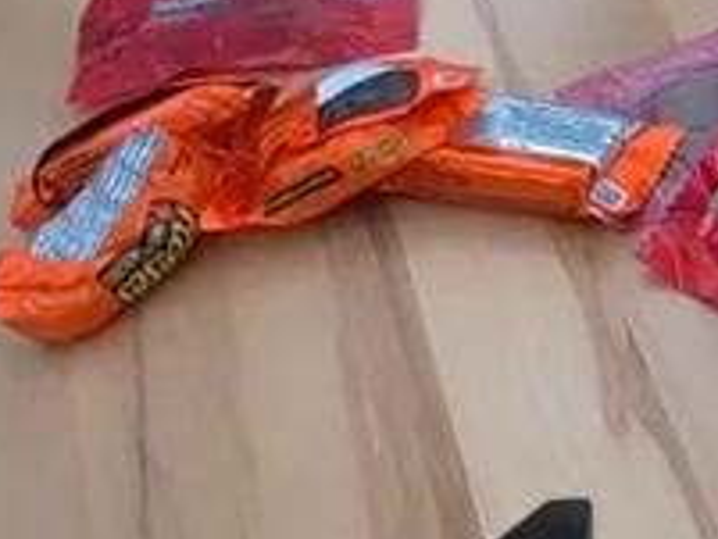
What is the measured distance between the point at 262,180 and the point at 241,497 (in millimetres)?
90

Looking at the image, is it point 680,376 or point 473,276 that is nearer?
point 680,376

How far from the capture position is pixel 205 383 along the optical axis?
1.015ft

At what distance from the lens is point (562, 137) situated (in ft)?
1.01

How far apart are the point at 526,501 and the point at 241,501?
6.8 cm

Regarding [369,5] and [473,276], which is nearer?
[473,276]

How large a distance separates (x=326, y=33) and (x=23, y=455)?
0.16 metres

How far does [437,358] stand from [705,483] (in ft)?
0.25

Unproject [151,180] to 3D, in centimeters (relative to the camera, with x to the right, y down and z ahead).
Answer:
(-5.1, -2.3, 33.1)

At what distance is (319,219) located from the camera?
335mm

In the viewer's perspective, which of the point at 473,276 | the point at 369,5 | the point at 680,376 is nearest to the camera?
the point at 680,376

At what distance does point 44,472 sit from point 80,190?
7.9 cm

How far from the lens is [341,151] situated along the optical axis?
0.31 meters

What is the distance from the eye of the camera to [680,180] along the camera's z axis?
294 mm

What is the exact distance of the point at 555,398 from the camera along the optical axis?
0.27m

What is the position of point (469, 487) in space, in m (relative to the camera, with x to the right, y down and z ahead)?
(0.025, 0.049, 0.262)

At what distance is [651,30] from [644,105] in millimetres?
41

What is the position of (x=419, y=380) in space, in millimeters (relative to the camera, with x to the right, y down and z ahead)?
(16, 27, 288)

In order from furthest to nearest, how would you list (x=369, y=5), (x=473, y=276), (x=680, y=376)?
(x=369, y=5)
(x=473, y=276)
(x=680, y=376)

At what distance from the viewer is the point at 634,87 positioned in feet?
1.07

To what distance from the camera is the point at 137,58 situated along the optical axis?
0.40m

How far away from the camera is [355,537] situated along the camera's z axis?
0.867 ft
